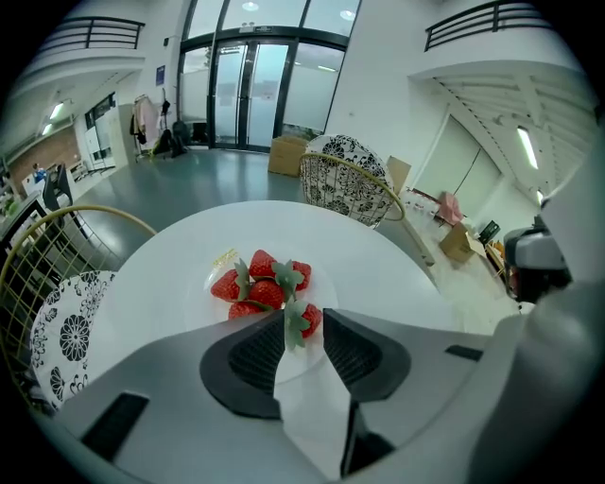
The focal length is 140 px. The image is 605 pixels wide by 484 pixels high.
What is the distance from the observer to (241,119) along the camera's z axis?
232.4cm

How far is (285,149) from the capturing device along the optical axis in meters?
1.88

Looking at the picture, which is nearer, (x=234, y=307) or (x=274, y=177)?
(x=234, y=307)

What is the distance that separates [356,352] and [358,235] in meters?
0.21

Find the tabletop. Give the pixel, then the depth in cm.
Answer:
(407, 273), 21.0 cm

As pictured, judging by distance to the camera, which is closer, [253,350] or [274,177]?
[253,350]

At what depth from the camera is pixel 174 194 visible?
4.830ft

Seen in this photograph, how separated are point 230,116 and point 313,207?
142.84 inches

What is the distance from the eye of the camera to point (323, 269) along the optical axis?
185mm

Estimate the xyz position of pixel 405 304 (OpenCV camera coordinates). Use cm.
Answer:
(14.1, 9.1, 16.5)

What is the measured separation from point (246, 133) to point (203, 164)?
1.15 metres

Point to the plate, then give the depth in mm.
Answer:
(324,290), 155 mm

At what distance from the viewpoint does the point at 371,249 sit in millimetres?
237

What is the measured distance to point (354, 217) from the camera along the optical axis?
0.55 meters

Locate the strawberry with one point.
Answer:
(308, 322)

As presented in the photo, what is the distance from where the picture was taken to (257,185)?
1925 millimetres

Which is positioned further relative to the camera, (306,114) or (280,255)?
(306,114)

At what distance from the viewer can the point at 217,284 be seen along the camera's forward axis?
117 mm

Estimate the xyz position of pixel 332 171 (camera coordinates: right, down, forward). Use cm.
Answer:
(9.5, -23.3, 45.3)

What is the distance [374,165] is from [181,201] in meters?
2.04
